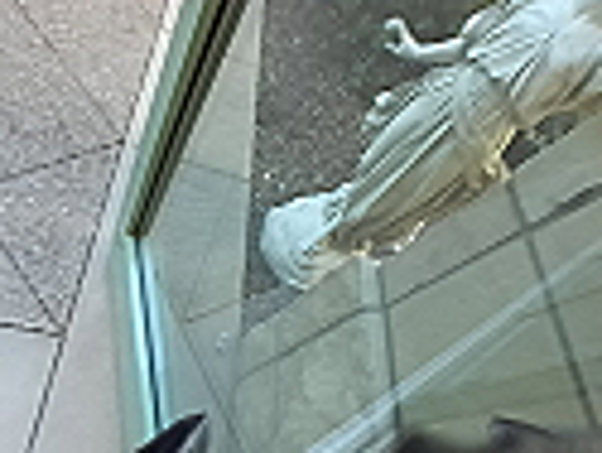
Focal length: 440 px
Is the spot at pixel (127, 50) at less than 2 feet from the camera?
No.
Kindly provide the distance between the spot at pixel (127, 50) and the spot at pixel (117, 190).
2.4 feet.
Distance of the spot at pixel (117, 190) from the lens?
4.4 feet.
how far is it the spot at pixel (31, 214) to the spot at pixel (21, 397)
1.7 feet.
